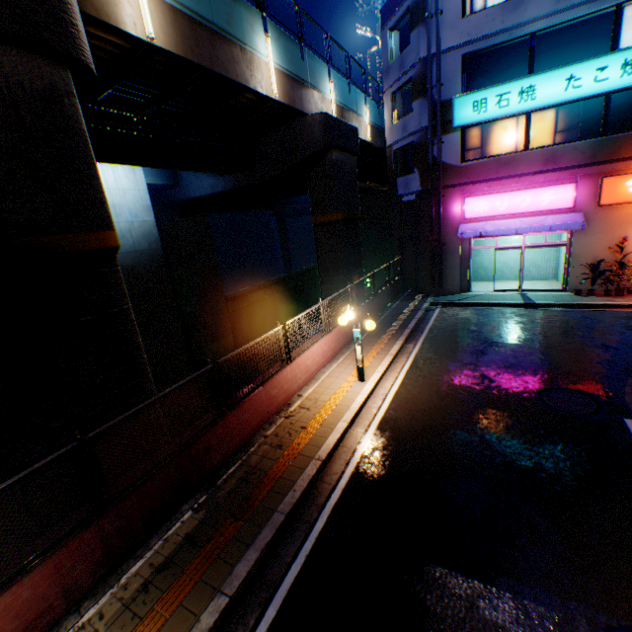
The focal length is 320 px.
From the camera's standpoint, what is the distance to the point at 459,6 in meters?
14.2

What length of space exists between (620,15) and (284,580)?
2154 centimetres

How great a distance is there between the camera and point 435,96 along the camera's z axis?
50.3 ft

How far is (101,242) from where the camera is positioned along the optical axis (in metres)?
6.04

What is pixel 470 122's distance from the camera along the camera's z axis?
597 inches

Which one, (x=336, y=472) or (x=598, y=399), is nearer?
(x=336, y=472)

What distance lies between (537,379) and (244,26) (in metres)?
14.1

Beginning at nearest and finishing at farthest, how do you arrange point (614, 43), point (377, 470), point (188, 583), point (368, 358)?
point (188, 583)
point (377, 470)
point (368, 358)
point (614, 43)

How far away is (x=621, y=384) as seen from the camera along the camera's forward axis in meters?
8.24

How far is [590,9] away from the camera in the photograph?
12375 millimetres

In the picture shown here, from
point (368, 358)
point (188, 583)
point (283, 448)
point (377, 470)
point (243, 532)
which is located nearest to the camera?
point (188, 583)

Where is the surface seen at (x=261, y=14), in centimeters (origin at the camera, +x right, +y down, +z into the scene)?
(-188, -1037, 1087)

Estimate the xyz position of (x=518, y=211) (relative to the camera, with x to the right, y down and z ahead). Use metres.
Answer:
(9.92, -5.09, 15.45)

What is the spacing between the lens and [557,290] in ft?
52.4

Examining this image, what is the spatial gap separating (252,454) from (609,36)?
20.4m

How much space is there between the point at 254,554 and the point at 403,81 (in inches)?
827

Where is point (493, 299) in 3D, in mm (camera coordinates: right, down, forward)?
(8984, -826, 16016)

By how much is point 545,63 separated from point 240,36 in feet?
43.5

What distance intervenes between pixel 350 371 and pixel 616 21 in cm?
1701

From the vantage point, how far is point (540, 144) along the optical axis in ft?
48.4

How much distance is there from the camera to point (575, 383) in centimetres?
854

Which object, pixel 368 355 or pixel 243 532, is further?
pixel 368 355

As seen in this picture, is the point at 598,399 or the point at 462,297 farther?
the point at 462,297
